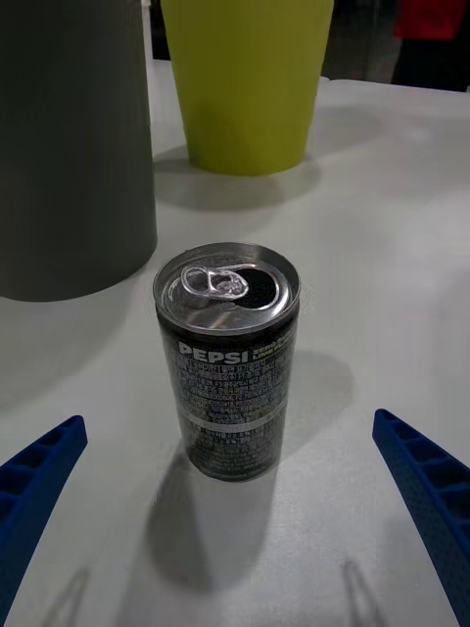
Operator: depth of the white table located at (393, 255)
I need it in centimetres. Roughly is fine.
Robot: ~33 centimetres.
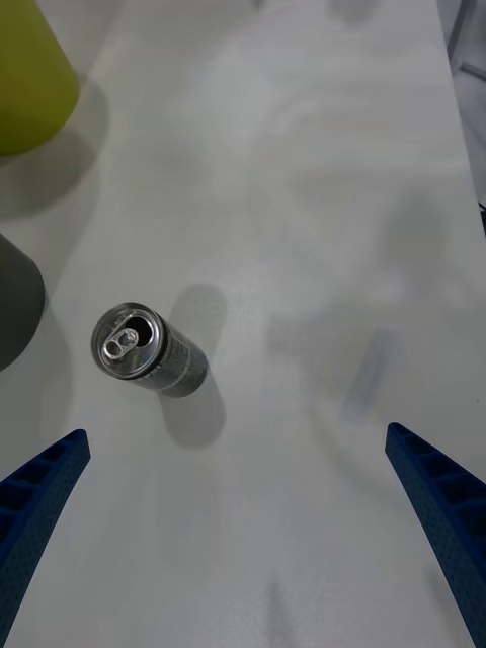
Operator: depth of the spot at (17, 344)
I need it in centimetres. Roughly is fine.
Robot: ~39 centimetres.
